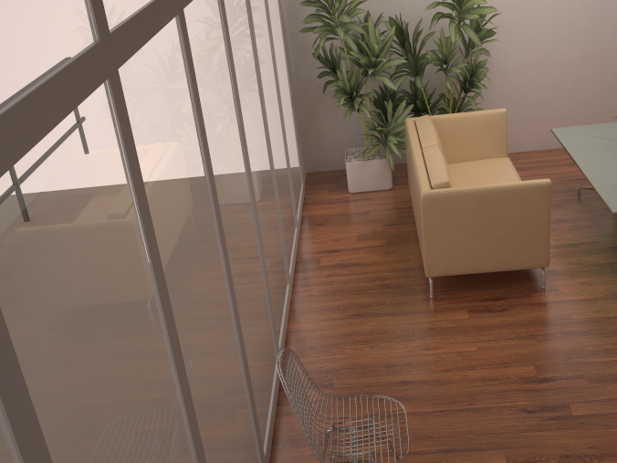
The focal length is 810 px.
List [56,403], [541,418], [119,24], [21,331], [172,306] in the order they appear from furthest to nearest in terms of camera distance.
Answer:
[541,418], [172,306], [119,24], [56,403], [21,331]

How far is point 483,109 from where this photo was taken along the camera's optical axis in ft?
26.5

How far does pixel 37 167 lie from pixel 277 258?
373 cm

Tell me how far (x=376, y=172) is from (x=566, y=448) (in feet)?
13.0

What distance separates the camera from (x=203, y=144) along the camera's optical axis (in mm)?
3377

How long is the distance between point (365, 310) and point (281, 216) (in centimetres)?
91

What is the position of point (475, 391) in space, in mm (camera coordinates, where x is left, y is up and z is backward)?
(-974, -935, -4672)

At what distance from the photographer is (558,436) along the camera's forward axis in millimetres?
4228

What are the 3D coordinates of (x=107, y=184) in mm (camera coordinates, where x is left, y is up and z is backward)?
(532, 124, -2136)

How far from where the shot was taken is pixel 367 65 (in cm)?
765

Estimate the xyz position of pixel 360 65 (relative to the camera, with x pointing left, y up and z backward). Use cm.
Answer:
(-49, 157, -775)

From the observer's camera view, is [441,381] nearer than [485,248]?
Yes

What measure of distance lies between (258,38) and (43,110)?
391 cm

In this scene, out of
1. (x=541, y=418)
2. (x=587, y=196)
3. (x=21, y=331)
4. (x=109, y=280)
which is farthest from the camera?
(x=587, y=196)

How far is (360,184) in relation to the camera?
25.3ft

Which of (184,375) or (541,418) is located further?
(541,418)

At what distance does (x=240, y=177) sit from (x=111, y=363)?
2.31m

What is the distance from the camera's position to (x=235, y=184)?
13.4ft

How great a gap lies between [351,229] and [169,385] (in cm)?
455

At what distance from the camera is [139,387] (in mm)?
2227

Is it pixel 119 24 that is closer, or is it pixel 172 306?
pixel 119 24

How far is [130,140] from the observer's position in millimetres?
2353

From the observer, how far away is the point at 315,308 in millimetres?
5793
